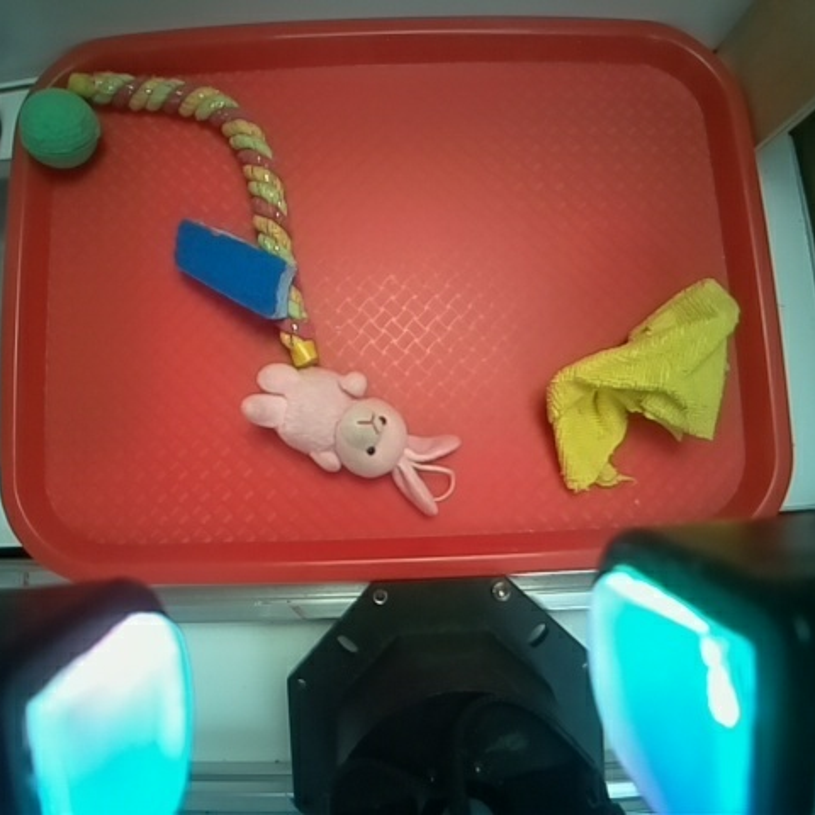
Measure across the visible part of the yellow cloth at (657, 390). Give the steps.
True size: about 9.6 cm
Edge pixels: (557, 457), (728, 344)
Apparent size = sqrt((728 - 557)^2 + (457 - 344)^2) = 205 px
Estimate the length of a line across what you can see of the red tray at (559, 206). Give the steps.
True size: about 40.8 cm
Edge pixels: (3, 309), (772, 290)
Apparent size = sqrt((772 - 3)^2 + (309 - 290)^2) = 769 px
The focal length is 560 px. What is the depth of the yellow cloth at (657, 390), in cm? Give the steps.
Distance from the camera = focal length * true size / apparent size = 560 * 9.6 / 205 = 26.2 cm
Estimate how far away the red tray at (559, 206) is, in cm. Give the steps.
Distance from the camera = focal length * true size / apparent size = 560 * 40.8 / 769 = 29.7 cm
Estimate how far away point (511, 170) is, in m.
0.31
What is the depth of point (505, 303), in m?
0.30
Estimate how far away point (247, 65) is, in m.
0.31
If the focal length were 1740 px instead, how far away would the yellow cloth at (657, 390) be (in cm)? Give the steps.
Distance from the camera = focal length * true size / apparent size = 1740 * 9.6 / 205 = 81.5 cm
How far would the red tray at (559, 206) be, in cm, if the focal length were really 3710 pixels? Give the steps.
Distance from the camera = focal length * true size / apparent size = 3710 * 40.8 / 769 = 196.8 cm
